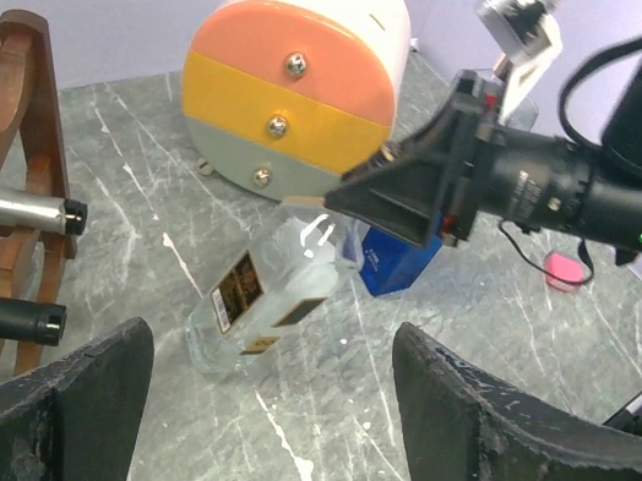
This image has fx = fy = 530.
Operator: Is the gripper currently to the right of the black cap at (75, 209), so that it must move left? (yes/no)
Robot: yes
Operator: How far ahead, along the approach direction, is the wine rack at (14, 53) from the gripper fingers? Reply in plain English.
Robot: About 24.2 centimetres along the axis.
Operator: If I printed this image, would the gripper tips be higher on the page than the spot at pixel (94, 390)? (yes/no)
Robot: Yes.
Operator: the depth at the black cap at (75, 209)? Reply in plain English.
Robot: Its depth is about 41.5 centimetres.
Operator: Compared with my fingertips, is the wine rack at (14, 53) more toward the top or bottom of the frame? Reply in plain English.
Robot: The wine rack at (14, 53) is closer to the top edge than the fingertips.
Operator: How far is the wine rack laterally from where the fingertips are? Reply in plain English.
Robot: Looks like 17.9 centimetres to the left.
